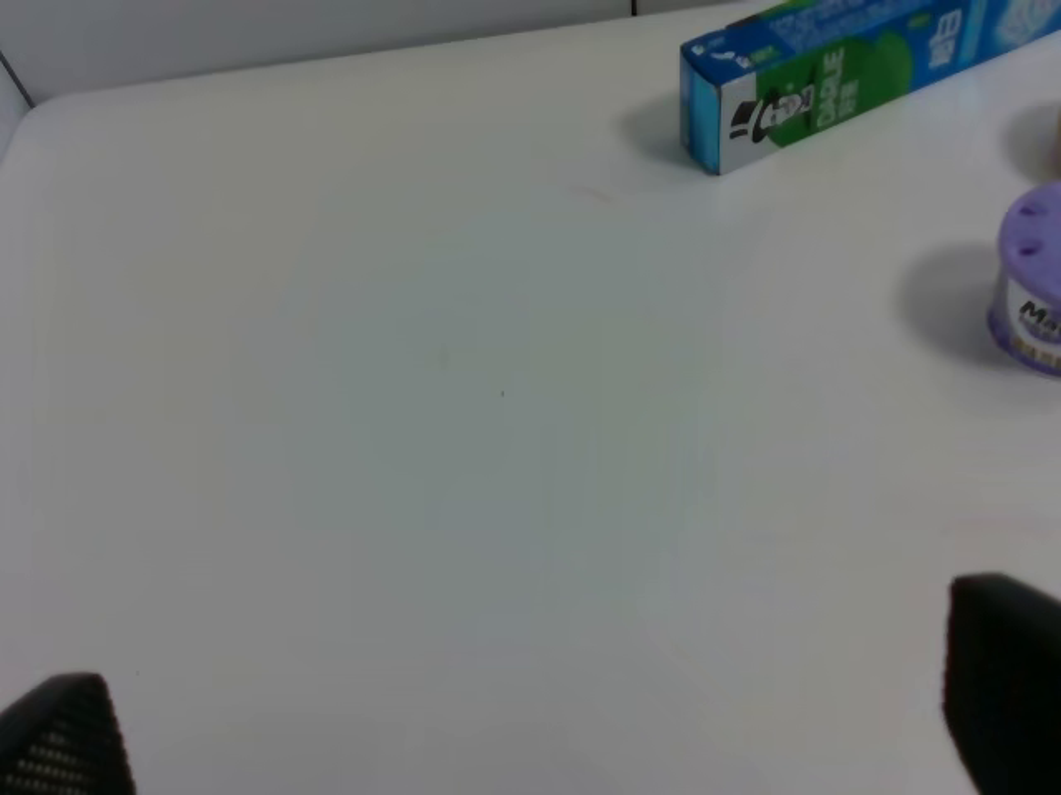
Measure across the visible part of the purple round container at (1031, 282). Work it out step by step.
Actual size ~ 7.4 cm
Edge pixels: (1023, 194), (1023, 363)
Apparent size = 363 - 194 = 169 px
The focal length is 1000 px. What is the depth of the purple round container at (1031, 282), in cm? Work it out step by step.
Depth = focal length * actual size / apparent size = 1000 * 7.4 / 169 = 43.8 cm
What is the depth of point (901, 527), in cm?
41.4
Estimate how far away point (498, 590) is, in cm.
41.2
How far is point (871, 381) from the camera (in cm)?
46.0
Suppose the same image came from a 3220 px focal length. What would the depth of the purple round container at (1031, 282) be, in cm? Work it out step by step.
Depth = focal length * actual size / apparent size = 3220 * 7.4 / 169 = 141.0 cm
